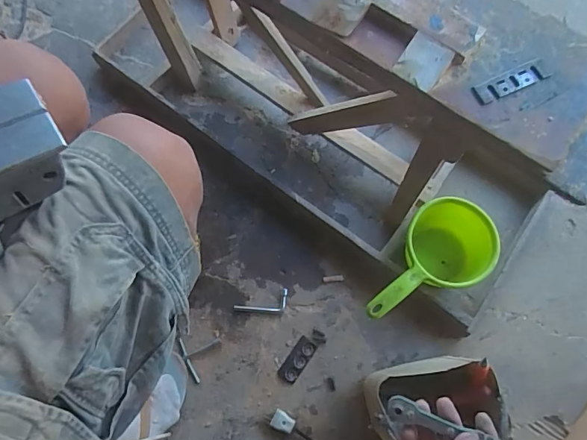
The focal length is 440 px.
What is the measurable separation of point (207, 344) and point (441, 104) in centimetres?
57.5

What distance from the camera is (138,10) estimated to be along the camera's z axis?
996 millimetres

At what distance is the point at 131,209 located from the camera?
38.1cm

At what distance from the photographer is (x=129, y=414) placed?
426 mm

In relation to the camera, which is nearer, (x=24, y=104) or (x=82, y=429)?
(x=24, y=104)

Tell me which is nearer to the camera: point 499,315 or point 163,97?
point 499,315

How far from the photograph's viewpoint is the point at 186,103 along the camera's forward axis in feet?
3.153

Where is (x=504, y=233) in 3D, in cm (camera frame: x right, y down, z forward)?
(40.9, 2.6, 83.8)

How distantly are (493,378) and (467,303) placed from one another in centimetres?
21.4

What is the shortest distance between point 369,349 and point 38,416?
0.563m

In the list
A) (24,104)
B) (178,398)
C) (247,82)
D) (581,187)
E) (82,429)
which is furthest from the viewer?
(247,82)

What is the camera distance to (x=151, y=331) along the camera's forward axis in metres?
0.419

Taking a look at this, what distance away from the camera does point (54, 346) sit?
0.339 meters

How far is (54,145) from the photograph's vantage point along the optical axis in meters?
0.313

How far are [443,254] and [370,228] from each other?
0.145m

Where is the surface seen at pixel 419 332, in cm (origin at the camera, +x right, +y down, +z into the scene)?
(22.6, 20.1, 78.0)

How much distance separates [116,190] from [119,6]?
0.864 metres

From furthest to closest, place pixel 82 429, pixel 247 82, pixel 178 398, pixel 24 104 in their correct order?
pixel 247 82 > pixel 178 398 > pixel 82 429 > pixel 24 104

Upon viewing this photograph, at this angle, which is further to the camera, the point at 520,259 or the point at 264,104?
the point at 264,104

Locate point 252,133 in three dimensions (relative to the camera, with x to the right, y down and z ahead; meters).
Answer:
(-0.086, -0.184, 0.923)

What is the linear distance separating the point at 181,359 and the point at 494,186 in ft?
2.214

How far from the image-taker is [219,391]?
766 mm

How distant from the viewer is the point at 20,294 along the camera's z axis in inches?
13.04
